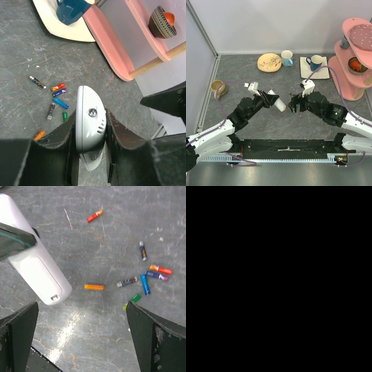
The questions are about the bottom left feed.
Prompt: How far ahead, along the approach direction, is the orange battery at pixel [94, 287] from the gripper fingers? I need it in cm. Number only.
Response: 14.2

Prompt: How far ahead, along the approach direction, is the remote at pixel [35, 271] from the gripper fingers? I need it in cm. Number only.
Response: 5.6

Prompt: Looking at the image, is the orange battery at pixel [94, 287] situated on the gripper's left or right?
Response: right

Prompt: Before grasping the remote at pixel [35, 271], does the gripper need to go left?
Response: yes

